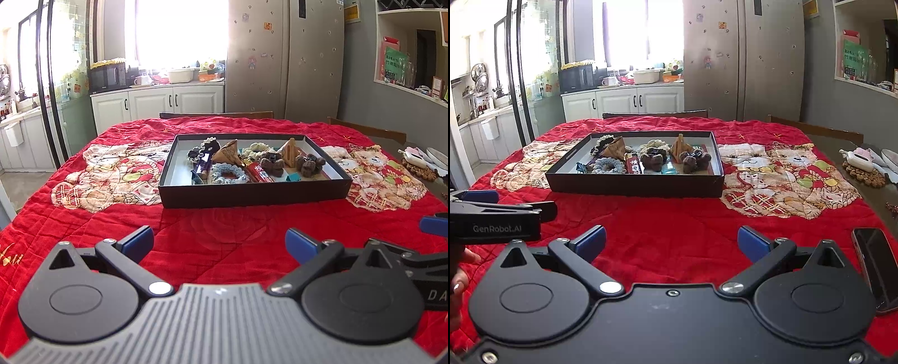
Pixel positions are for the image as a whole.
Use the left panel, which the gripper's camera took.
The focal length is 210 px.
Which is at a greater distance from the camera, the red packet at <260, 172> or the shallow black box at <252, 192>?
red packet
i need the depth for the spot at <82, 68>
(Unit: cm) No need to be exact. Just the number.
162
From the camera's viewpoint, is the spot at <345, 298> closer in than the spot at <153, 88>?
Yes
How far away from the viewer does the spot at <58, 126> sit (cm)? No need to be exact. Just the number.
139
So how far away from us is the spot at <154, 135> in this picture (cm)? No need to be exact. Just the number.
58
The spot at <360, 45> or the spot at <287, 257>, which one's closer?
spot at <287, 257>
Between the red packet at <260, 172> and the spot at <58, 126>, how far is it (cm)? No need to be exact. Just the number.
190
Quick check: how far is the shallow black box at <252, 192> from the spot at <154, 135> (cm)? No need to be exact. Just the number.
39
